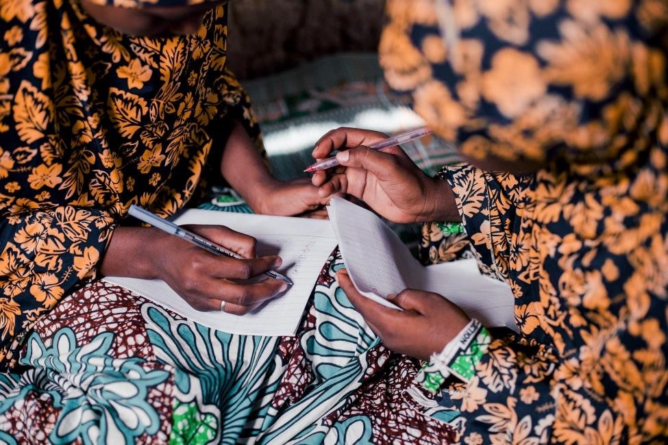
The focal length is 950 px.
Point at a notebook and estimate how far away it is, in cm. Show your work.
Pixel: (270, 240)
Edges: (108, 281), (334, 246)
Size in the image = √((334 - 108)² + (281 - 246)²) = 229 px
Physical size ≈ 18.7 cm
Distance = focal length × physical size / size in the image = 950 × 18.7 / 229 = 77.6 cm
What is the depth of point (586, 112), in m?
0.561
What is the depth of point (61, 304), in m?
0.748
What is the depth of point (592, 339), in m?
0.646
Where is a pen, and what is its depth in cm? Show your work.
Pixel: (192, 237)
Edges: (129, 209), (292, 283)
Size in the image = √((292 - 129)² + (283 - 209)²) = 179 px
Physical size ≈ 13.7 cm
Distance = focal length × physical size / size in the image = 950 × 13.7 / 179 = 72.7 cm
